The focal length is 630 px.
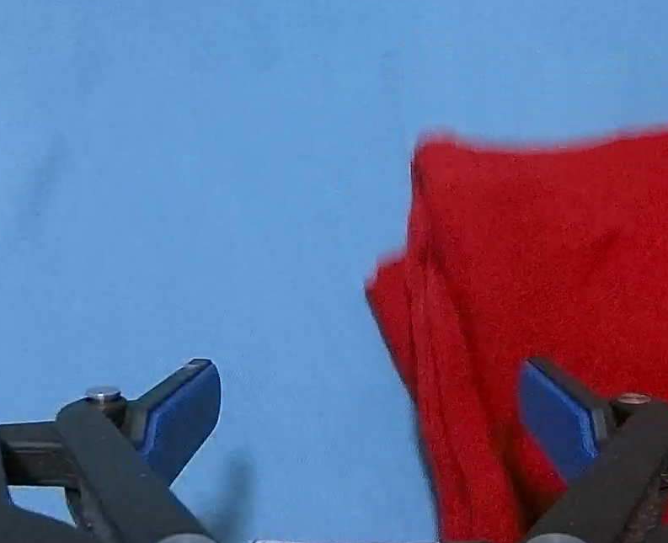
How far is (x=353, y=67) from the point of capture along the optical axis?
1.114 ft

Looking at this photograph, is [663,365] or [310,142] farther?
[310,142]

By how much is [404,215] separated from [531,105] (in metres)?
0.113

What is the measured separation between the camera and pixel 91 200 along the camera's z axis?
0.890 feet

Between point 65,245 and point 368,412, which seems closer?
point 368,412

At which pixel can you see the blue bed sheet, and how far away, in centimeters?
[126,65], 35.0 centimeters

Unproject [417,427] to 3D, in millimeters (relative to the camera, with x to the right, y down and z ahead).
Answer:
(27, 51, 199)

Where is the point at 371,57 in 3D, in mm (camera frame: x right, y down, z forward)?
(21, -123, 347)

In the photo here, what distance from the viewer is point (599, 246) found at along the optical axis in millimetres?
211

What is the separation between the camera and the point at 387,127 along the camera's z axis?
30.2 centimetres

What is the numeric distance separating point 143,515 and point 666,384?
0.542 feet

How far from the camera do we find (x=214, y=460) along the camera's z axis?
193 millimetres

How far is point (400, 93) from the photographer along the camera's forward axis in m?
0.321

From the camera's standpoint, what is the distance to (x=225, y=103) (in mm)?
318

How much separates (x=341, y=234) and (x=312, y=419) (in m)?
0.084

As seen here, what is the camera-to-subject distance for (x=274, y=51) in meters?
0.353

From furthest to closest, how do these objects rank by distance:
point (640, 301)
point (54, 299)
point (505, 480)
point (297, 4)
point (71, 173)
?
point (297, 4), point (71, 173), point (54, 299), point (640, 301), point (505, 480)

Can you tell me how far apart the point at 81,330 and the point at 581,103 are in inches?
10.79
